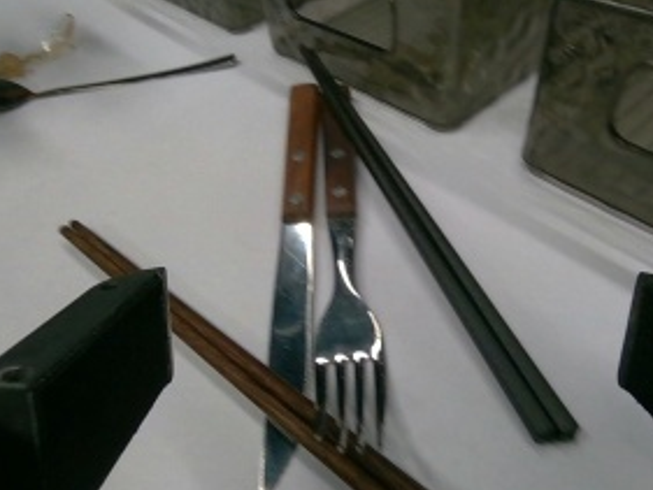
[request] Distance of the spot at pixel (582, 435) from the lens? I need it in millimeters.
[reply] 143
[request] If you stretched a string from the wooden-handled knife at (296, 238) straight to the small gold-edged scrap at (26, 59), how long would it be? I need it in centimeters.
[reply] 28.4
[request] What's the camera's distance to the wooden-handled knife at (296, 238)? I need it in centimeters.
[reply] 20.8
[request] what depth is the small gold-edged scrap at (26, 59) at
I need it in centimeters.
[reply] 36.4
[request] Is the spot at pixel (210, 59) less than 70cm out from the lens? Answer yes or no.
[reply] Yes.
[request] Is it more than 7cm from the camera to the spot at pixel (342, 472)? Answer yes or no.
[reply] Yes.
